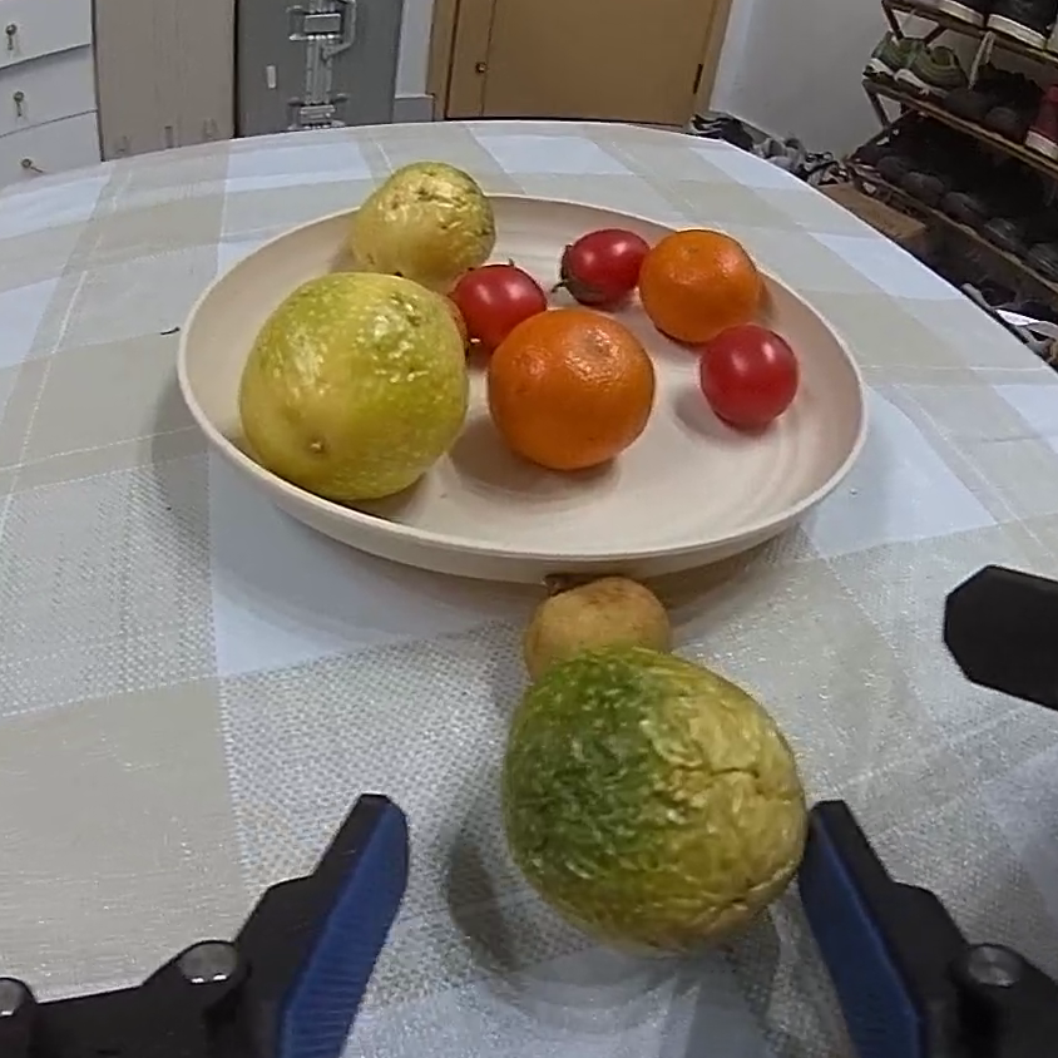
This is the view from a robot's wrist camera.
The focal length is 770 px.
Which one is closer up, the green-yellow fruit @ (652, 787) or the plate?
1: the plate
2: the green-yellow fruit

2

how wide would u say the green-yellow fruit @ (652, 787) is
1: 44 mm
2: 67 mm

1

Measure the straight-line distance from the green-yellow fruit @ (652, 787) to the plate @ (693, 493).
1: 42 mm
2: 25 mm
3: 118 mm
4: 70 mm

3

